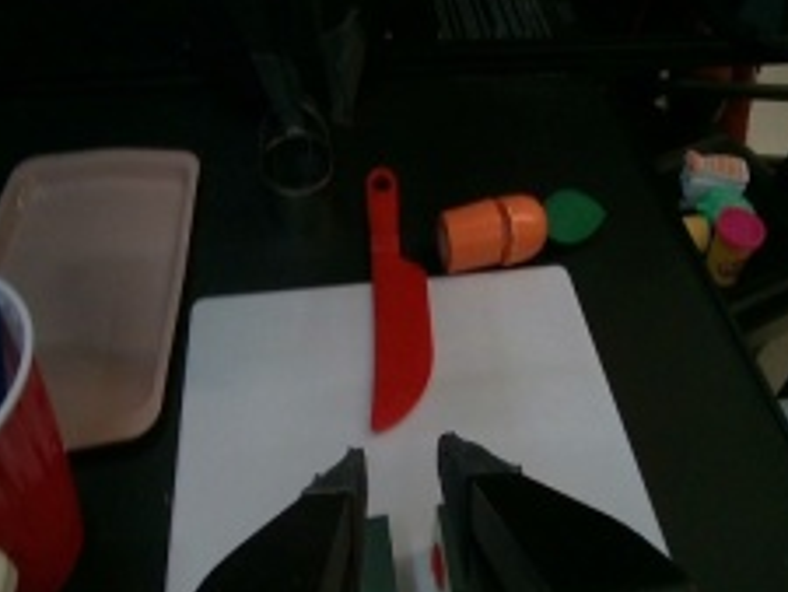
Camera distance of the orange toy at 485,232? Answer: The camera is 37.2 cm from the orange toy at 485,232.
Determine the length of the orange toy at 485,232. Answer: Maybe 7.9 cm.
